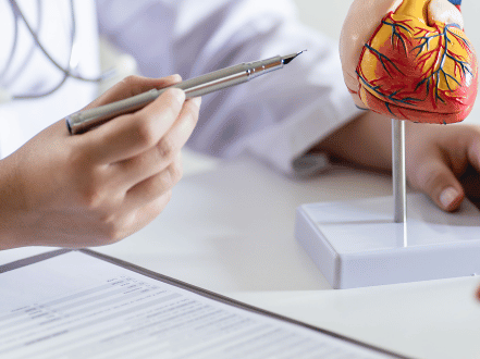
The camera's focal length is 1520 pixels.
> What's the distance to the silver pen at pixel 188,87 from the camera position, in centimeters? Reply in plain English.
Seen from the camera, the silver pen at pixel 188,87 lies at a depth of 79.0 centimeters.
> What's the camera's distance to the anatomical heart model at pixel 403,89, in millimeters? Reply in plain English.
The distance from the camera to the anatomical heart model at pixel 403,89 is 775 millimeters.
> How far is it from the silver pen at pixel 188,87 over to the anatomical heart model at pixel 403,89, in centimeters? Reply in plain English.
The straight-line distance between the silver pen at pixel 188,87 and the anatomical heart model at pixel 403,89 is 11.2 centimeters.
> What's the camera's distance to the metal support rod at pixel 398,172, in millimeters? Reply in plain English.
In this image, the depth of the metal support rod at pixel 398,172 is roughly 849 millimeters.
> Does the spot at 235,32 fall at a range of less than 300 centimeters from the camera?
yes
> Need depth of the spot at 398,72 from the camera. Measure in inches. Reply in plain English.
Measured from the camera, the spot at 398,72 is 30.4 inches away.
